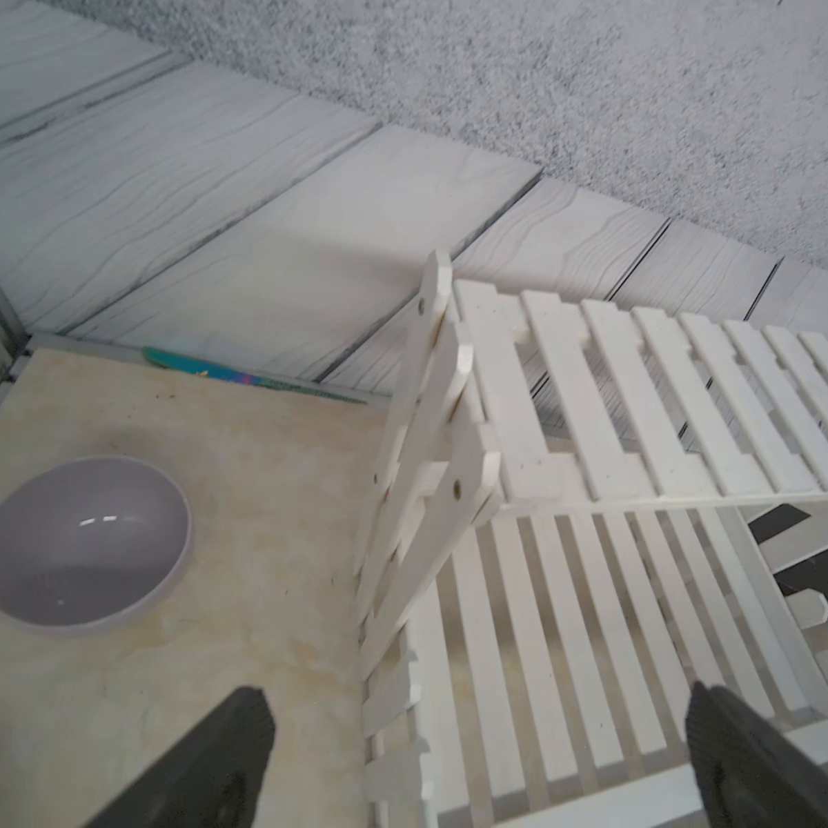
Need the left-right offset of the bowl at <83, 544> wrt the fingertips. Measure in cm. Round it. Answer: 28cm left
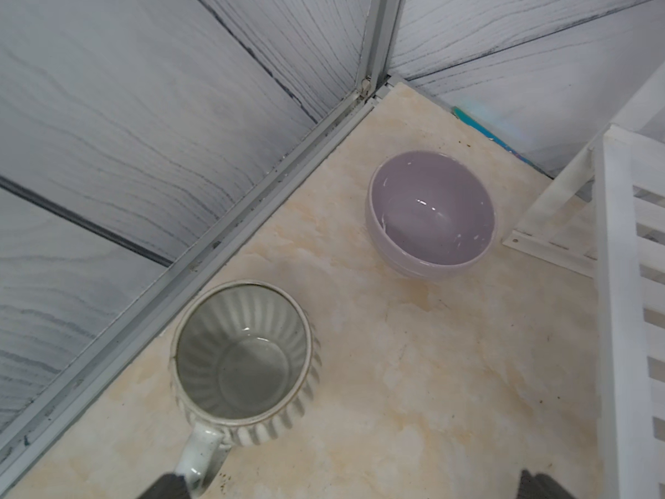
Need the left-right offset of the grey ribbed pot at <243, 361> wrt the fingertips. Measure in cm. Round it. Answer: 8cm left
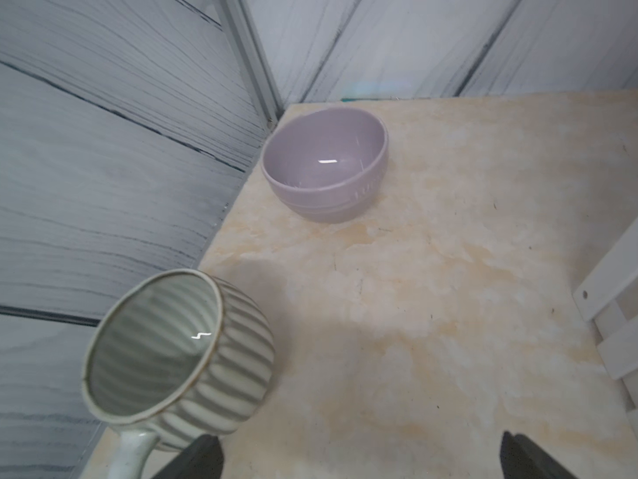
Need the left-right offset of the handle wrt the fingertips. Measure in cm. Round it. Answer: 10cm left
